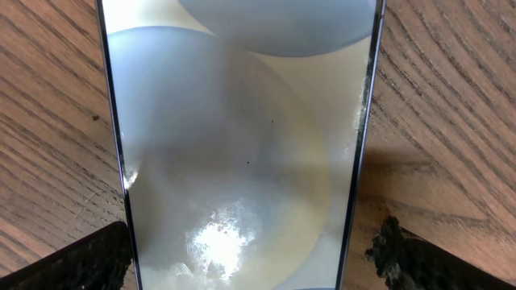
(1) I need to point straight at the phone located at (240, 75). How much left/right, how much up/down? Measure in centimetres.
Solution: left: 0.4 cm, then up: 5.7 cm
